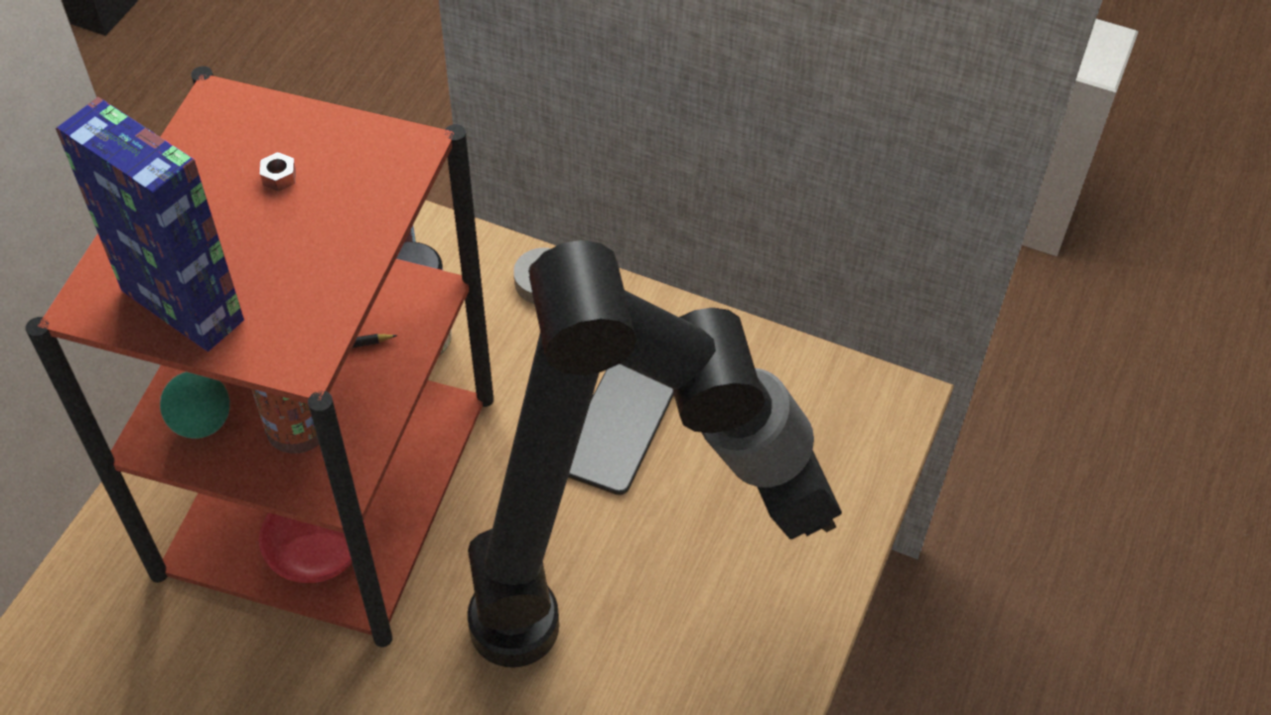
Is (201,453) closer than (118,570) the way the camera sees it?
Yes

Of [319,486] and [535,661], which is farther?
[535,661]

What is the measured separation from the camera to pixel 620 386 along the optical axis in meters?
1.623

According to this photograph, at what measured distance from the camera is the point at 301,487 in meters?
1.326

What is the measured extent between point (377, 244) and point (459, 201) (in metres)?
0.144

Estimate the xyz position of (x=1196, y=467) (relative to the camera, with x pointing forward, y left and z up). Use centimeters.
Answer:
(257.3, -91.0, -17.8)

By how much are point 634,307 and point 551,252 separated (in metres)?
0.068

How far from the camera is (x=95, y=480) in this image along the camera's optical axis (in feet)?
7.284

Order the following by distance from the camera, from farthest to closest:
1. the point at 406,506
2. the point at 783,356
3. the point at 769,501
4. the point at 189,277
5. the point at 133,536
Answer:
1. the point at 783,356
2. the point at 406,506
3. the point at 133,536
4. the point at 769,501
5. the point at 189,277

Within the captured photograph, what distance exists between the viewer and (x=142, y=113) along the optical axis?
300.3 cm

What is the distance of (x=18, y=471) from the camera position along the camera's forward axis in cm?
203.4

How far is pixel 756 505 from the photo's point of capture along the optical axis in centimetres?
155.3

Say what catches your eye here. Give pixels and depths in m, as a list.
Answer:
- phone (619,429): 1.593 m
- box (153,221): 1.060 m

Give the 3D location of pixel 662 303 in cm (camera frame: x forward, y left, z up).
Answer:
(169.7, -2.9, 5.8)

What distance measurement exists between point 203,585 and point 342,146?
0.465m

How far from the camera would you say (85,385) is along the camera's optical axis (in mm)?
2114

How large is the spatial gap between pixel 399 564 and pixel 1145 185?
1915 mm

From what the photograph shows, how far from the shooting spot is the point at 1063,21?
158.2 cm
